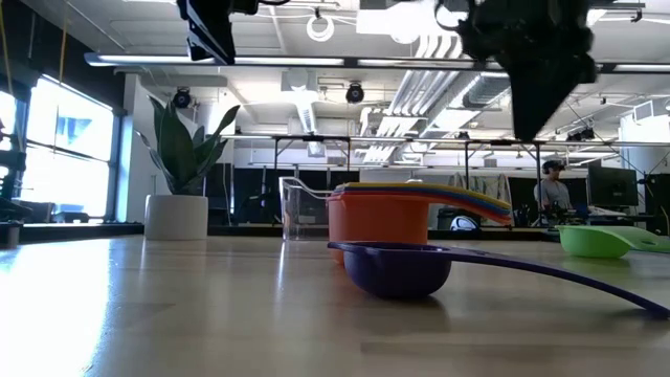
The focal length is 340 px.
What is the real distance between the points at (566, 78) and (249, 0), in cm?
41.3
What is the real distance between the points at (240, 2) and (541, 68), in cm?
40.3
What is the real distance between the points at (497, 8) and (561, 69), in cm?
8.1
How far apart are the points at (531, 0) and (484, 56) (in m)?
0.138
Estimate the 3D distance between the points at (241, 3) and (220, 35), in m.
0.094
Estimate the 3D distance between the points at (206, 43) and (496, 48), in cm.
35.6
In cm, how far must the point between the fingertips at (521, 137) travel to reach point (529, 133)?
0.9
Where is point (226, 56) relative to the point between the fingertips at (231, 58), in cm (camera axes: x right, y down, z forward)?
-0.8, -0.4, 0.4
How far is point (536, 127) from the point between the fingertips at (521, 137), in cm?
1.6
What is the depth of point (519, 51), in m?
0.298
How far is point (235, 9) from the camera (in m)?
0.508
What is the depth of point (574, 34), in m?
0.300
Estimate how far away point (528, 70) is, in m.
0.312
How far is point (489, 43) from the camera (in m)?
0.355
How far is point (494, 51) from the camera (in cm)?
37.3
